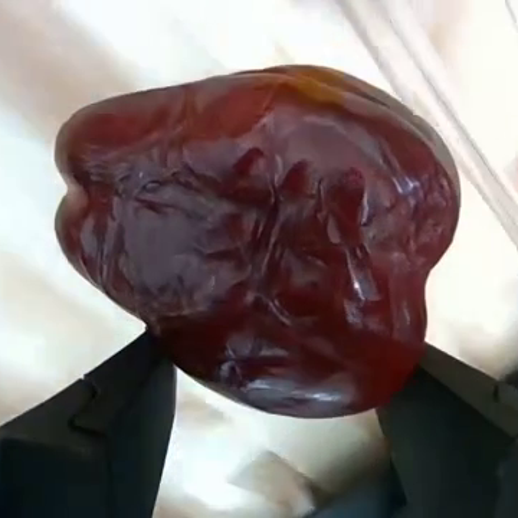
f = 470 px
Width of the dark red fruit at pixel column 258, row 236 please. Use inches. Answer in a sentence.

Side to side, the width of the dark red fruit at pixel column 258, row 236 is about 3.0 in.

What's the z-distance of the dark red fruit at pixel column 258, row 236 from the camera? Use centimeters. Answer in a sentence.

The range from the camera to the dark red fruit at pixel column 258, row 236 is 7.8 cm.

